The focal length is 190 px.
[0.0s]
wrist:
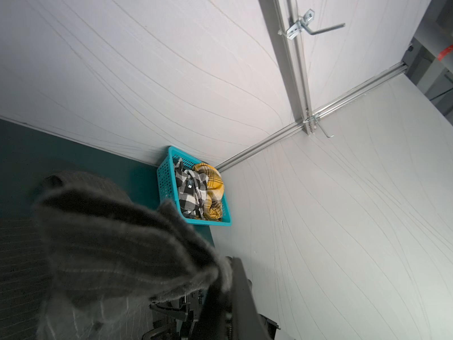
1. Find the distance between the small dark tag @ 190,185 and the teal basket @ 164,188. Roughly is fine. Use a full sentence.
The small dark tag @ 190,185 and the teal basket @ 164,188 sit about 9 cm from each other.
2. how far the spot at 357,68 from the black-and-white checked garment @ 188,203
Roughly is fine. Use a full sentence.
The Euclidean distance from the spot at 357,68 to the black-and-white checked garment @ 188,203 measures 68 cm.
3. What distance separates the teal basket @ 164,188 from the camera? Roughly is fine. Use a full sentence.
Measured from the camera, the teal basket @ 164,188 is 64 cm away.
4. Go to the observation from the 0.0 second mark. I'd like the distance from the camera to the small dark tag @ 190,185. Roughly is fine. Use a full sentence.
In camera coordinates, the small dark tag @ 190,185 has a depth of 67 cm.
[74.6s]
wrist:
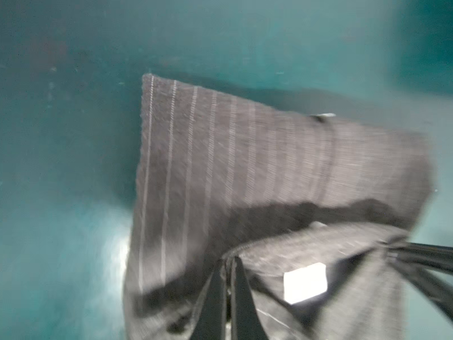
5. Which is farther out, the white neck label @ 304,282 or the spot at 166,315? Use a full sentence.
Ranking the white neck label @ 304,282 and the spot at 166,315 by depth, the farther comes out as the white neck label @ 304,282.
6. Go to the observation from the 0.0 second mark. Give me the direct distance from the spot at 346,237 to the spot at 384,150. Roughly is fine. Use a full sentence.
The real-world distance between the spot at 346,237 and the spot at 384,150 is approximately 31 cm.
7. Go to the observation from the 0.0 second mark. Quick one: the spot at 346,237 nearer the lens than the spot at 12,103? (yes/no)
No.
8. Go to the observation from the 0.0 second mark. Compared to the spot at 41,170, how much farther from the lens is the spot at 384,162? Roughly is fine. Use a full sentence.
The offset in depth of the spot at 384,162 relative to the spot at 41,170 is 26 cm.
